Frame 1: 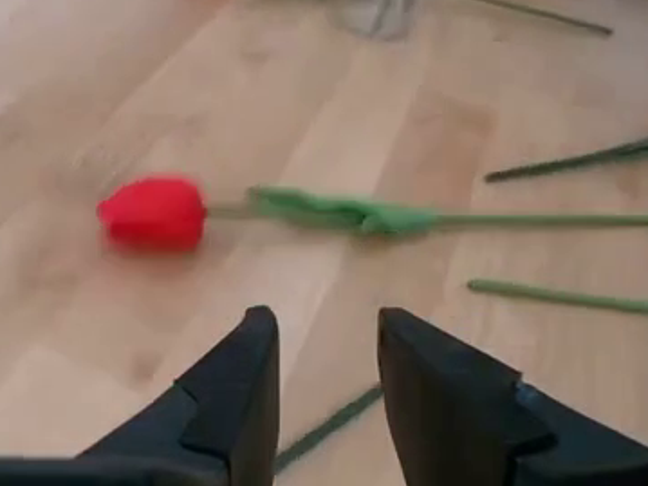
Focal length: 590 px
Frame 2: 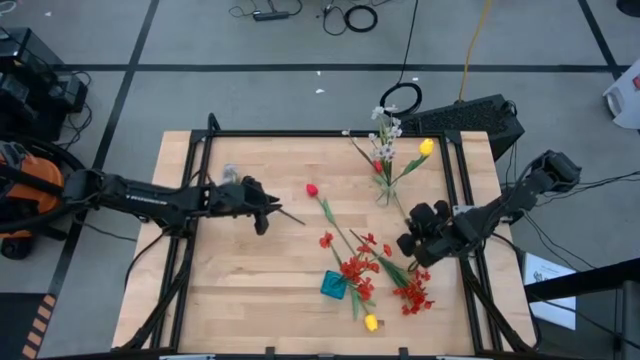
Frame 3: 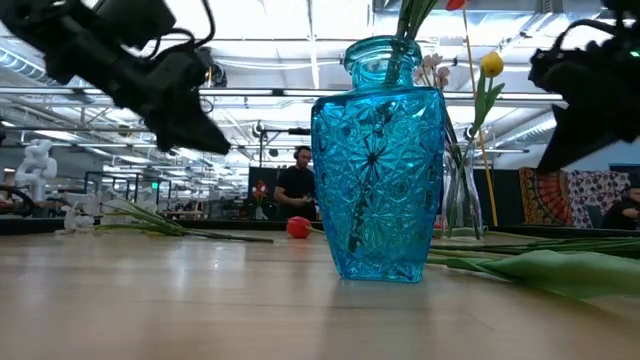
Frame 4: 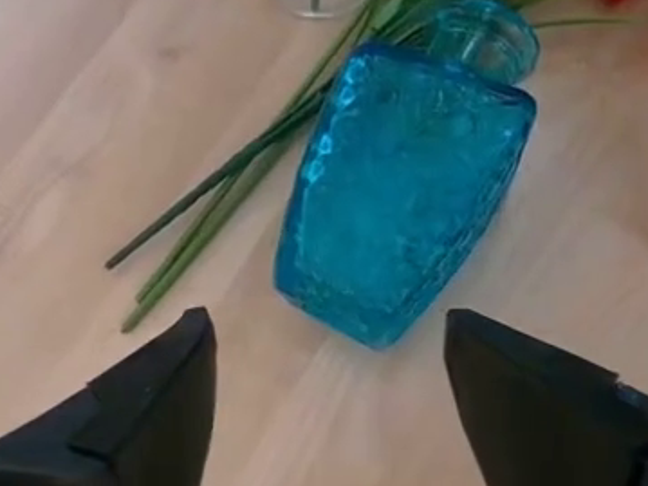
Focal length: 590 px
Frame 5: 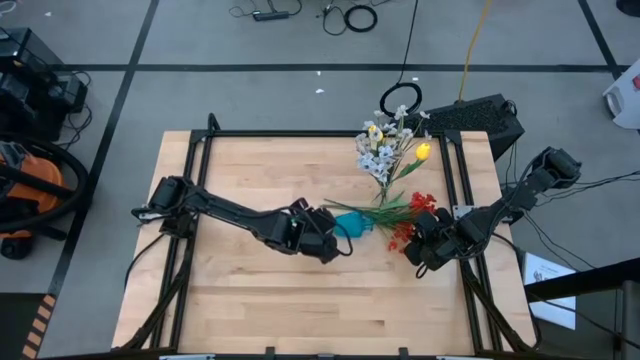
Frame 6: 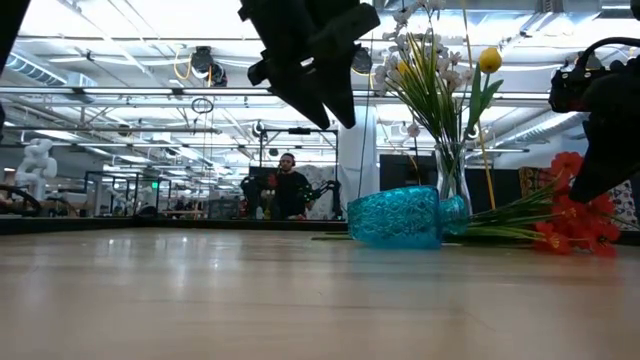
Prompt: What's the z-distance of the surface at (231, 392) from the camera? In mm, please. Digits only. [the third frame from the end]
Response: 237

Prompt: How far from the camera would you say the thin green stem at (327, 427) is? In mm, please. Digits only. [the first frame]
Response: 228

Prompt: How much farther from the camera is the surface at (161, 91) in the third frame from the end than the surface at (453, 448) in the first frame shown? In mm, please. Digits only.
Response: 221

